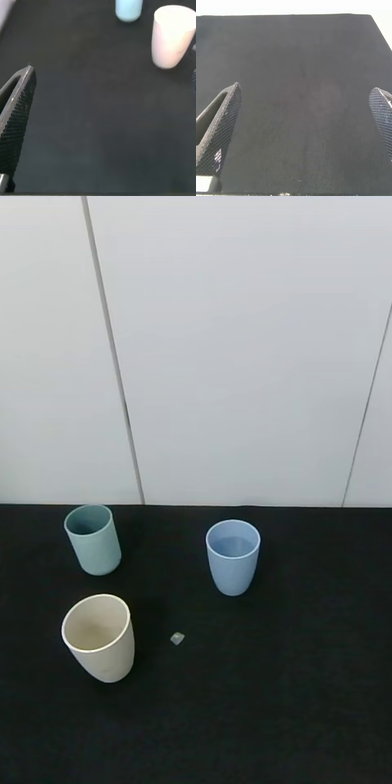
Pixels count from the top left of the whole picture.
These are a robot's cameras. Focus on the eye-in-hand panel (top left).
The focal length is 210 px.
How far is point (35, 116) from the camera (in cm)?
36.1
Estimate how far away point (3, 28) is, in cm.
56.7
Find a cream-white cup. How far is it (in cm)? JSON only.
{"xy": [173, 35], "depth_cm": 35.6}
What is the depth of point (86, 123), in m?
0.348
